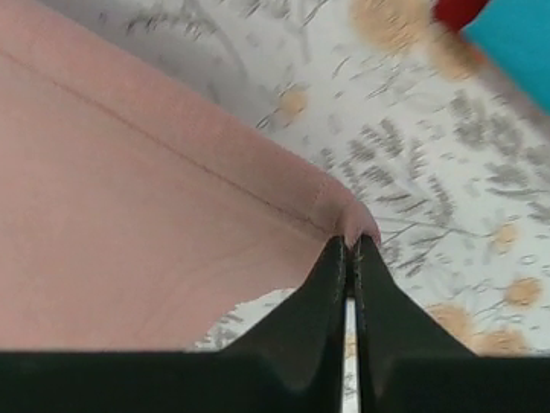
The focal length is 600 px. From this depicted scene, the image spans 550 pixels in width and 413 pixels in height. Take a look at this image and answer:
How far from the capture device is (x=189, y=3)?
0.290 m

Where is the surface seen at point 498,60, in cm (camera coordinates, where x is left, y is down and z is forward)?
(-9.1, -6.0, 23.2)

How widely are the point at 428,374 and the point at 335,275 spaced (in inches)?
3.24

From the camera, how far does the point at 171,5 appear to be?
0.953ft

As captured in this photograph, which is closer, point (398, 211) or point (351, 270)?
point (351, 270)

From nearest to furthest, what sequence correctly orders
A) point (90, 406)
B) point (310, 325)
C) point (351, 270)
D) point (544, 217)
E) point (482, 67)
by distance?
point (90, 406)
point (310, 325)
point (351, 270)
point (482, 67)
point (544, 217)

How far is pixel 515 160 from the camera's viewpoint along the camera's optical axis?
0.309m

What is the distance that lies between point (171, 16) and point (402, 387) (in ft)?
0.925

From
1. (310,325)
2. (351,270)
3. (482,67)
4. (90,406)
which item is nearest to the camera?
(90,406)

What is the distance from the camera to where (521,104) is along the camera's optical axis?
30.0 cm

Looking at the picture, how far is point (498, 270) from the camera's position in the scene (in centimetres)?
32.8

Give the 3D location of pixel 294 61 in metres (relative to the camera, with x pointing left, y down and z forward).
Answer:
(-0.010, -0.072, 0.297)

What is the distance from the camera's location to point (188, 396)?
3.4cm

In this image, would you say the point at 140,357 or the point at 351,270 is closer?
the point at 140,357

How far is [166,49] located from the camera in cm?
29.7

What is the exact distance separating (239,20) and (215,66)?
25 millimetres

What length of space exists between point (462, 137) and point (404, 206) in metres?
0.048

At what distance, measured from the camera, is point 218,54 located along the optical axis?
0.297 meters

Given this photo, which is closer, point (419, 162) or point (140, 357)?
point (140, 357)

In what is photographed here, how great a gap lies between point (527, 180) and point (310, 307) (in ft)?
0.827

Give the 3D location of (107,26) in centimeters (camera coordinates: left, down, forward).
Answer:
(8.0, -8.6, 29.4)

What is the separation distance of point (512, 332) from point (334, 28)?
0.664 ft

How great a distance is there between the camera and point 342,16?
11.39 inches
